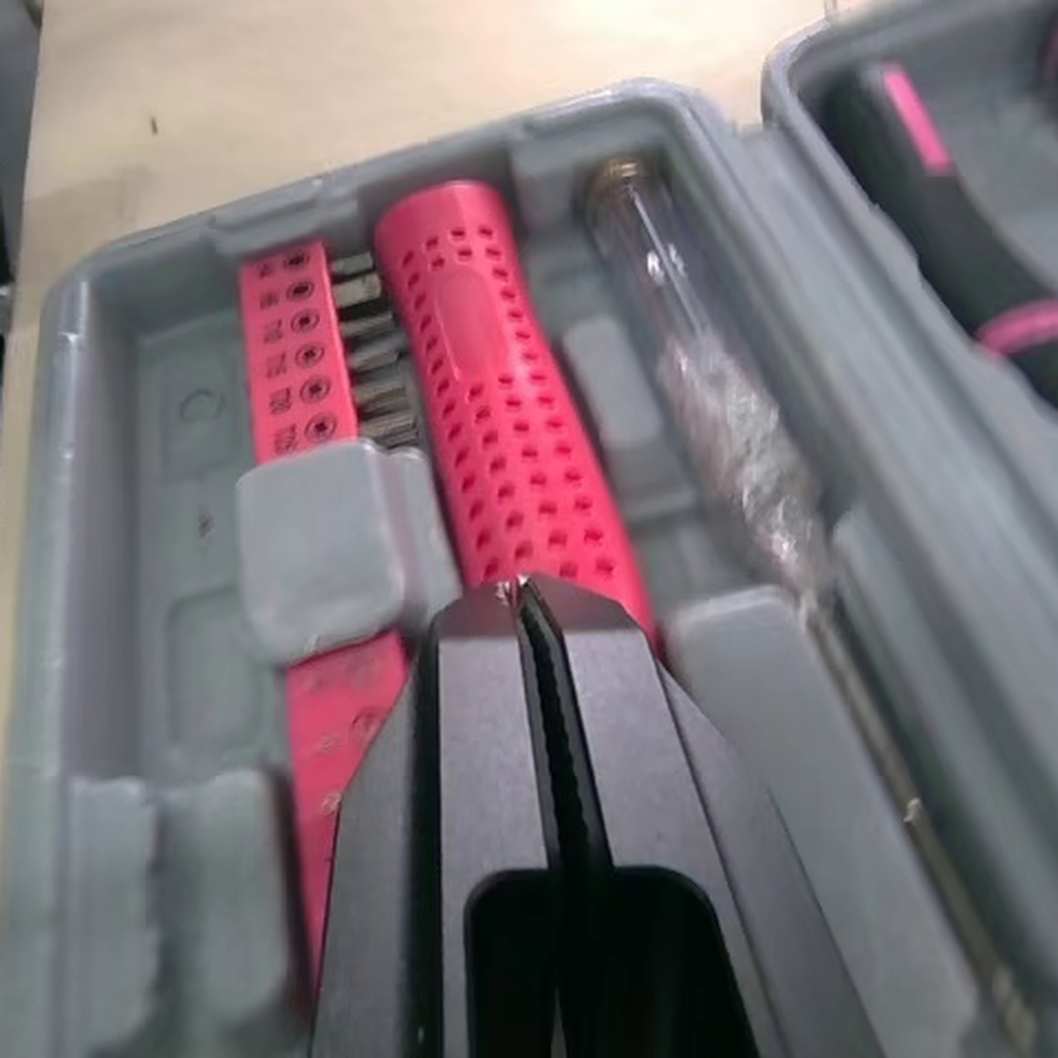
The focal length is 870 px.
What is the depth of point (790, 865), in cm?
6.0
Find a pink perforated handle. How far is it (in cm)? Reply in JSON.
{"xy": [532, 508], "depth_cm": 11.0}
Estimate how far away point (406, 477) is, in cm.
12.4
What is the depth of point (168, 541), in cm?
13.6
